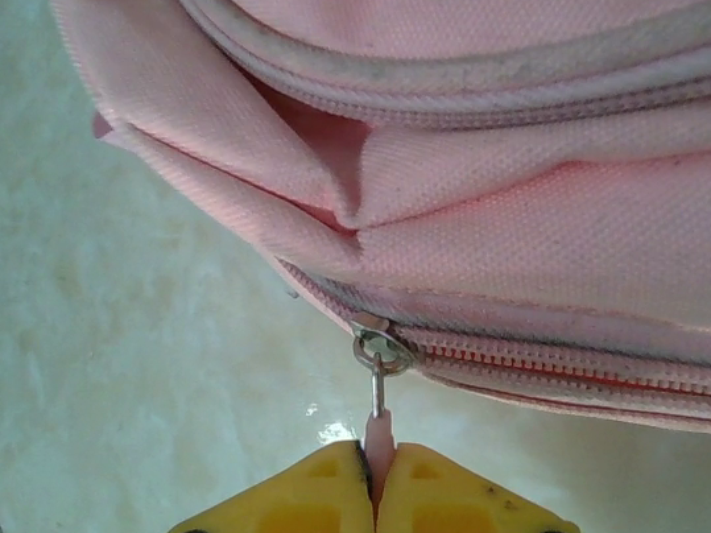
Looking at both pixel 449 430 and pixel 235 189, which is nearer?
pixel 235 189

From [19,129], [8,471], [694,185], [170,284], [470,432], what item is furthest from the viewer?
[19,129]

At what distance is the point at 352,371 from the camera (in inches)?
6.50

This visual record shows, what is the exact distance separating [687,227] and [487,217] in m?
0.03

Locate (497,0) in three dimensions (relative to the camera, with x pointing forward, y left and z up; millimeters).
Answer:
(80, -22, 41)

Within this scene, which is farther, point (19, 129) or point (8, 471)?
point (19, 129)

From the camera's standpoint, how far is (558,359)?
0.09 metres

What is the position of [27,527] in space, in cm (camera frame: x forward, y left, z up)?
(22.5, 14.2, -11.3)

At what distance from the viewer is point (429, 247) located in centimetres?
8.6

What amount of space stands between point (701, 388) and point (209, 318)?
0.525 feet

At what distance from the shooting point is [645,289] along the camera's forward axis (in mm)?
77

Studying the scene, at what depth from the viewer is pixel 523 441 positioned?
13.6cm

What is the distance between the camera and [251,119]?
0.09 m

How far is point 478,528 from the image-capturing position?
6.8 centimetres

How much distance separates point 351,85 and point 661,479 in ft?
0.38

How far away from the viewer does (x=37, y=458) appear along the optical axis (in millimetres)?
230

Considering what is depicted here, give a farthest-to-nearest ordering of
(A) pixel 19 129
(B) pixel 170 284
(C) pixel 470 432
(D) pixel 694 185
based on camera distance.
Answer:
1. (A) pixel 19 129
2. (B) pixel 170 284
3. (C) pixel 470 432
4. (D) pixel 694 185

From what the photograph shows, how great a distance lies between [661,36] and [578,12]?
0.47 inches

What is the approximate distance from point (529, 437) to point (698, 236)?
0.08 meters

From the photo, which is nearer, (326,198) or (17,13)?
(326,198)

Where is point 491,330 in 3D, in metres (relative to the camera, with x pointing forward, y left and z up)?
(0.097, -0.026, -0.012)

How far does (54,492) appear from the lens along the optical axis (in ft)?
0.72

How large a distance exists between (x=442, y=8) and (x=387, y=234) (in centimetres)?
3.7
